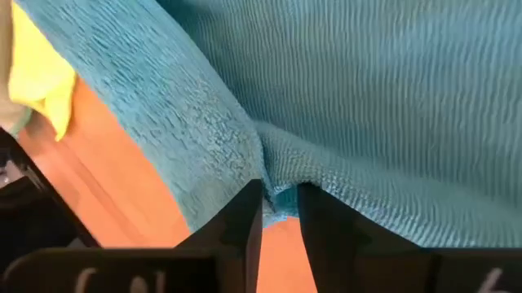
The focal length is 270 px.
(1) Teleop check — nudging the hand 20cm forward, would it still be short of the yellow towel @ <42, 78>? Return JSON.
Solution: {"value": false}
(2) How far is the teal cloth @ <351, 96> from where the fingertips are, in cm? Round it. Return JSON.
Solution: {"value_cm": 5}
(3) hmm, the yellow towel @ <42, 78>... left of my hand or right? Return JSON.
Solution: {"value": "left"}
